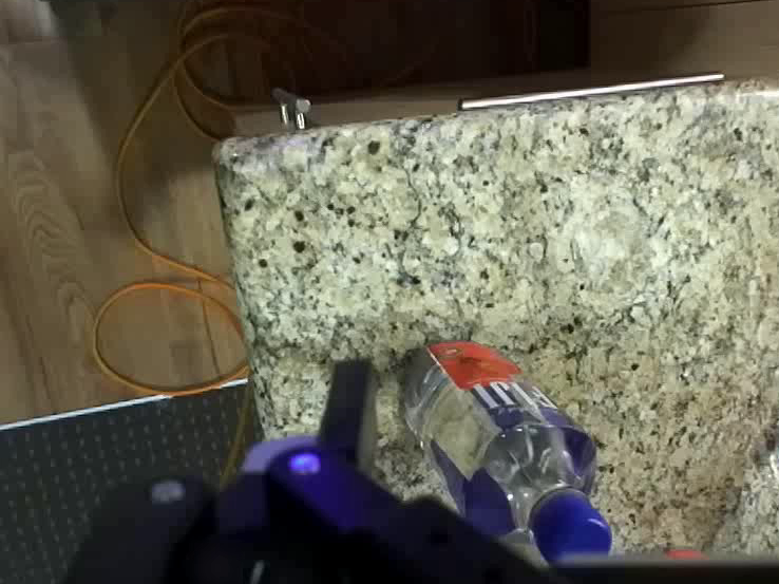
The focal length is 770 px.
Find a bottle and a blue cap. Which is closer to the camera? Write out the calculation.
Bottle: pixel (507, 448), depth ≈ 35.4 cm
Blue cap: pixel (572, 532), depth ≈ 32.1 cm
Comparison: 32.1 < 35.4
Closer to the camera: blue cap
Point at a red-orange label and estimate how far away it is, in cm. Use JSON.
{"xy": [474, 363], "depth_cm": 42.8}
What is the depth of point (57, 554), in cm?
132.8
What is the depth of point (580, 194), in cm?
47.2
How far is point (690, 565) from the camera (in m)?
0.096
